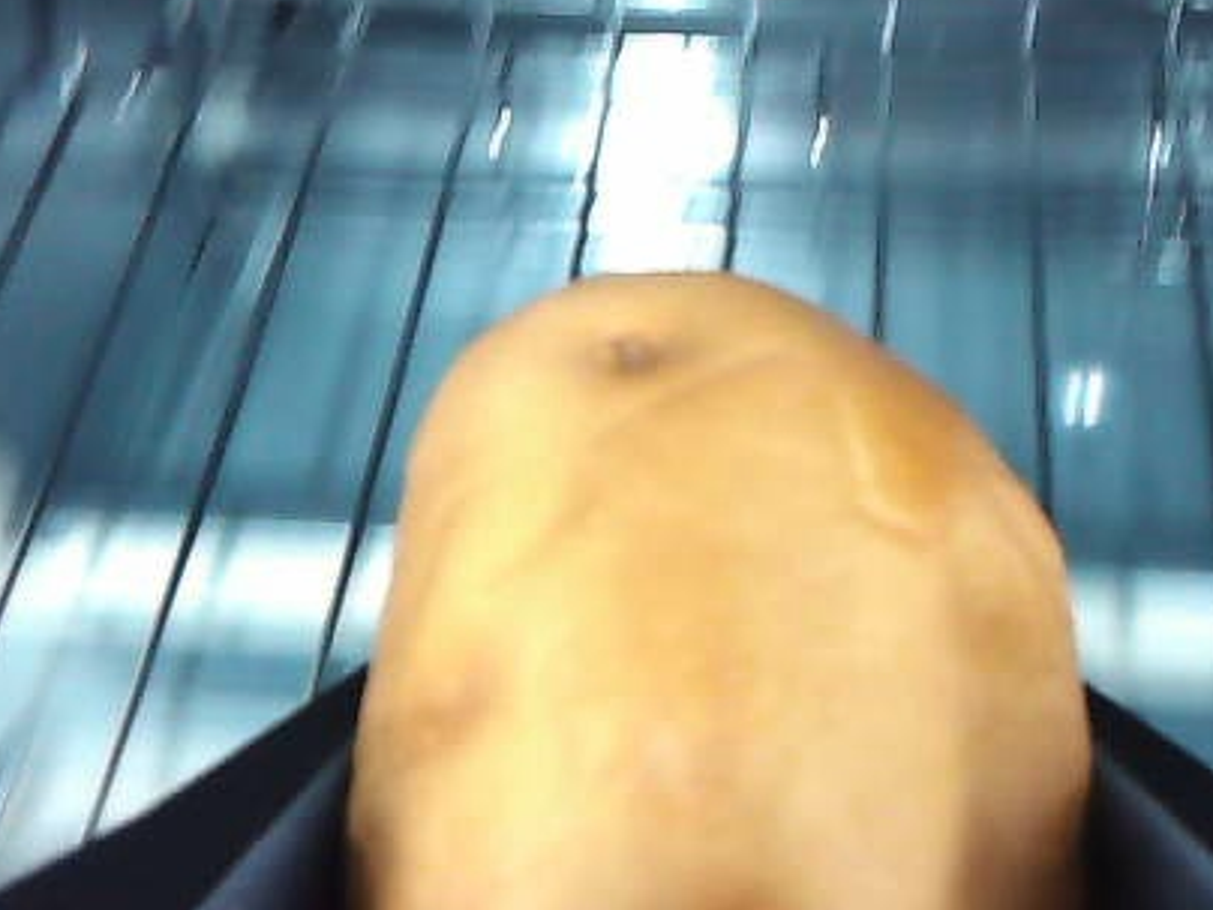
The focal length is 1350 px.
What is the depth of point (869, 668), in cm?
8.9
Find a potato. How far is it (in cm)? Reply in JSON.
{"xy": [725, 716], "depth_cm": 8.5}
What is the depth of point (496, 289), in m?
0.28
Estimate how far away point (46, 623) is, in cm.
23.3
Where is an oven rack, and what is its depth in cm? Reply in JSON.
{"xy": [647, 160], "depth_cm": 30.3}
